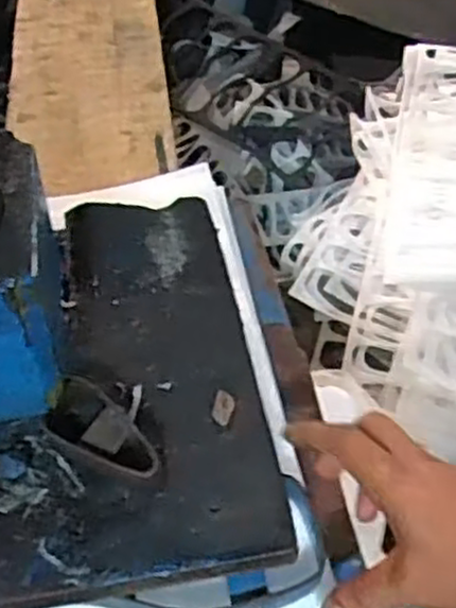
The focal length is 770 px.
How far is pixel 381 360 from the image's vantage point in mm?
1352

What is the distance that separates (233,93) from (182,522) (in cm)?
127.5

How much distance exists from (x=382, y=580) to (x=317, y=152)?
1.24 metres

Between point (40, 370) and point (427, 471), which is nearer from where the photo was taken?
point (40, 370)

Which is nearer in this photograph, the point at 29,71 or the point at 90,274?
the point at 90,274

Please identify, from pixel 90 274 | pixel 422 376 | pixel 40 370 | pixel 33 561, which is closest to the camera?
pixel 40 370

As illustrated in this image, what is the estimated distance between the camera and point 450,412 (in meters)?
1.31

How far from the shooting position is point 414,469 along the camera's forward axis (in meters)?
0.44

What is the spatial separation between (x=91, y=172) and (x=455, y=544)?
49.4cm

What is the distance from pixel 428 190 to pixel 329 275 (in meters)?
0.23

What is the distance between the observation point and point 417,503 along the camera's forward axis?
422mm

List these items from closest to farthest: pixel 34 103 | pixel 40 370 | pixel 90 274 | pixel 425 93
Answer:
1. pixel 40 370
2. pixel 90 274
3. pixel 34 103
4. pixel 425 93

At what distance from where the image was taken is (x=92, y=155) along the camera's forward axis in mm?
764

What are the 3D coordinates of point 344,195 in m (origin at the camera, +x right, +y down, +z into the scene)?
(0.230, -0.215, 1.539)

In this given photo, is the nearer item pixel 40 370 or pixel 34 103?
pixel 40 370

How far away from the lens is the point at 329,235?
147.0 centimetres

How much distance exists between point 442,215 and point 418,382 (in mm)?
294

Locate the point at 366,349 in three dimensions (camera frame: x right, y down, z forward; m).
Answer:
(0.236, 0.076, 1.354)

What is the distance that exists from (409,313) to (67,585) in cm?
101.6

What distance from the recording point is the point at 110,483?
0.43 m

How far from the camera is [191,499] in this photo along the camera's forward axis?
0.42 metres

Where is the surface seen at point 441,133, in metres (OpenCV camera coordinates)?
(0.402, -0.322, 1.458)

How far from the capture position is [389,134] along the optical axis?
4.790 feet
